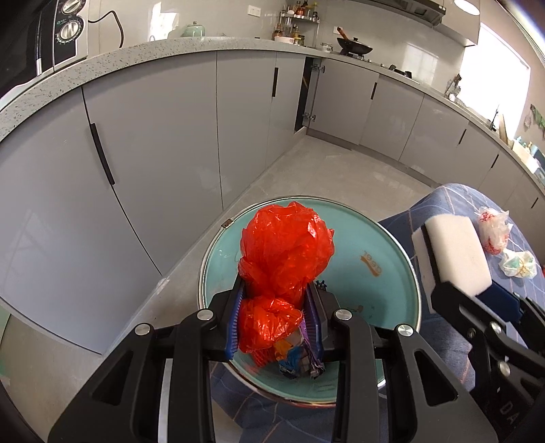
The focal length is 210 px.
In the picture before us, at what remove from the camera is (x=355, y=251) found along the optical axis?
0.265 m

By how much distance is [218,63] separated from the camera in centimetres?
46.3

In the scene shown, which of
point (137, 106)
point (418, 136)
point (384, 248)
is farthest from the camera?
point (418, 136)

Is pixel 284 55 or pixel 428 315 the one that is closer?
pixel 428 315

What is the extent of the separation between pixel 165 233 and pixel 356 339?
0.668 m

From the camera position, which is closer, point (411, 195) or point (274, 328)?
point (274, 328)

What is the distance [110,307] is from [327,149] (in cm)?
173.2

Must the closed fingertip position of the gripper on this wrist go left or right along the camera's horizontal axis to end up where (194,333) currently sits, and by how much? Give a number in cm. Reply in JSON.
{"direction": "left", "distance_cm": 2.8}

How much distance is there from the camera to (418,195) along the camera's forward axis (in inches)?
54.57

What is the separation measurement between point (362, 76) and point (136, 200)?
5.336 feet

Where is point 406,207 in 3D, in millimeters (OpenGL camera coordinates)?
(942, 116, -1265)

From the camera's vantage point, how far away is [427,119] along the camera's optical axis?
113.4 cm

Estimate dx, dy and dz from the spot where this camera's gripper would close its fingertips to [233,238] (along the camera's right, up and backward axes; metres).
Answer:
(-0.041, 0.020, -0.091)

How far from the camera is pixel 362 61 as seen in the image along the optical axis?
1.093 m

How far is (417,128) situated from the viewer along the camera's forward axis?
1.233 meters

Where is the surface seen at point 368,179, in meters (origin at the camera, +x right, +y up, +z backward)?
(0.706, 0.328, -1.406)

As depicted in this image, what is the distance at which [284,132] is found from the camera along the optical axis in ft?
3.947

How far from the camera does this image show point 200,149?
60.5 centimetres

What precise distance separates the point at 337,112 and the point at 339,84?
9.53 inches

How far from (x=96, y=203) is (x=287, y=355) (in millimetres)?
472

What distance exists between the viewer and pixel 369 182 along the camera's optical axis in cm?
138.7

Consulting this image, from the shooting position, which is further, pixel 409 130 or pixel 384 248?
pixel 409 130

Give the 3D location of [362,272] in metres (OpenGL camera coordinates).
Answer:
(0.124, -0.067, -0.266)

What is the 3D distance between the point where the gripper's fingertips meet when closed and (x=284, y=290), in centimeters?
3.9

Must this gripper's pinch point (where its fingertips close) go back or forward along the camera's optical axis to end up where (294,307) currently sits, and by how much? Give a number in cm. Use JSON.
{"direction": "back", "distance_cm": 3.5}

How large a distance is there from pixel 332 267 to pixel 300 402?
0.222 metres

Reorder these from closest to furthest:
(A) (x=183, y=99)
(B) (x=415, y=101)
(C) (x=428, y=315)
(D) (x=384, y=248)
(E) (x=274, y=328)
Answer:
(E) (x=274, y=328)
(C) (x=428, y=315)
(D) (x=384, y=248)
(A) (x=183, y=99)
(B) (x=415, y=101)
